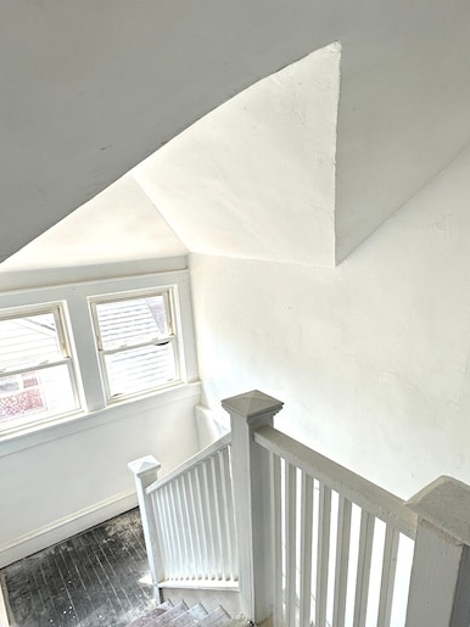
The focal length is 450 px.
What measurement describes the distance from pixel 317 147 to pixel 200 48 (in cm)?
68

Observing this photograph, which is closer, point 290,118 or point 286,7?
point 286,7

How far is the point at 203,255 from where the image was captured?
4316 mm

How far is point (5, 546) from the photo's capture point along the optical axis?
4079 mm

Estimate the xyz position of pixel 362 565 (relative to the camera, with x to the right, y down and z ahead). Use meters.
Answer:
(0.37, 0.74, 1.20)

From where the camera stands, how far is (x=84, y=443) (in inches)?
174

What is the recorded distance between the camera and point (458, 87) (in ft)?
5.30

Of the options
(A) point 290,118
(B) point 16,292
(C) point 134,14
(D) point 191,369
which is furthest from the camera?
(D) point 191,369

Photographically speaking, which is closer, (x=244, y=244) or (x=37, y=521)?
(x=244, y=244)

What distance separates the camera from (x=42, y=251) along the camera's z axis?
3.59 m

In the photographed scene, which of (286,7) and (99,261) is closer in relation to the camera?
(286,7)

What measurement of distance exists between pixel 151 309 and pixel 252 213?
2393 mm

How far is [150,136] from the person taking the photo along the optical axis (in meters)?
1.26

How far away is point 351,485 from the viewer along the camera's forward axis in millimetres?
1175

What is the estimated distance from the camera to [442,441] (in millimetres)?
2203

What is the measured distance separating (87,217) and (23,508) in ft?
9.14

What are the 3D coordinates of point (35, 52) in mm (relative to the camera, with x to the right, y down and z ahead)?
(-378, -492, 970)

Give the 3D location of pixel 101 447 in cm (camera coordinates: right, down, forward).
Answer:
(-133, 137, 451)

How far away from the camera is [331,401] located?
9.54ft

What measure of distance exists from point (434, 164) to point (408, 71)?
0.61 meters

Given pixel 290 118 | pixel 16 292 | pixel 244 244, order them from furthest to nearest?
pixel 16 292, pixel 244 244, pixel 290 118

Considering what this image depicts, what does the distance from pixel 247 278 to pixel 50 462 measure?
2.57 meters

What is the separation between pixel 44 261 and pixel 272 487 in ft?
9.67
